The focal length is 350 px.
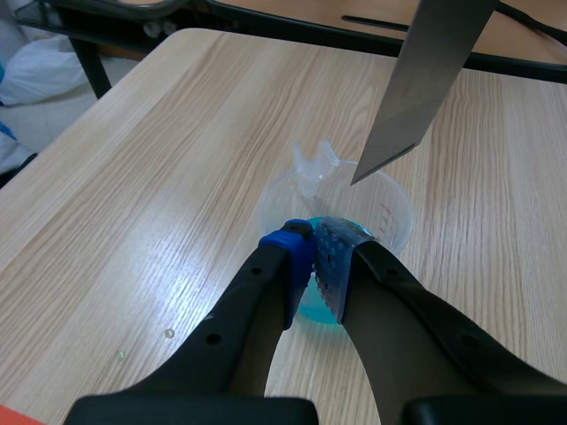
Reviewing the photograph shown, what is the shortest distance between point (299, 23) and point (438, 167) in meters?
0.351

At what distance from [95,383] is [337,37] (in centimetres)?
54.2

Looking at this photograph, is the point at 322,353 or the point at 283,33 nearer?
the point at 322,353

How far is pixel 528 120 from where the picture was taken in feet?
1.330

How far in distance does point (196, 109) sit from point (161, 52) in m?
0.156

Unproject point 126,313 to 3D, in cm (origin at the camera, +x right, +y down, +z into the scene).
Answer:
(-12.2, 7.2, 26.4)

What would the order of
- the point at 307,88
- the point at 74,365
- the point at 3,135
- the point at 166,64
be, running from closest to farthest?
the point at 74,365 < the point at 307,88 < the point at 166,64 < the point at 3,135

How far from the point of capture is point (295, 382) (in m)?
0.234

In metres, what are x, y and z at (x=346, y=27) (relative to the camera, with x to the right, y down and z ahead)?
(0.094, -0.302, 0.542)

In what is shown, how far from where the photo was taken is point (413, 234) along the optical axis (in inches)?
12.10

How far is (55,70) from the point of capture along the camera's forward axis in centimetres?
170.2

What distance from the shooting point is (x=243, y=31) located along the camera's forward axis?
0.601m

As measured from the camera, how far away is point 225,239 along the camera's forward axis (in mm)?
305

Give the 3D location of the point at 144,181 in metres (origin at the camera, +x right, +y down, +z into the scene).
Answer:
(-0.142, -0.039, 0.347)

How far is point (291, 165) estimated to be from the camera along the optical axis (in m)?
0.360

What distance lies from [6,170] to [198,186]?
0.422 meters

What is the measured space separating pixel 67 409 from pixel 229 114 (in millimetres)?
321

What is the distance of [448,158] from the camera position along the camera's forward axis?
1.202ft

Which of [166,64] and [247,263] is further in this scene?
[166,64]

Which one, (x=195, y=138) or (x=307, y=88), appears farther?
(x=307, y=88)

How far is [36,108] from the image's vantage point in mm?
1706

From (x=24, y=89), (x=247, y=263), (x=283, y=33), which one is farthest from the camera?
(x=24, y=89)

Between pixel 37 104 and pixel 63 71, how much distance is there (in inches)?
8.25
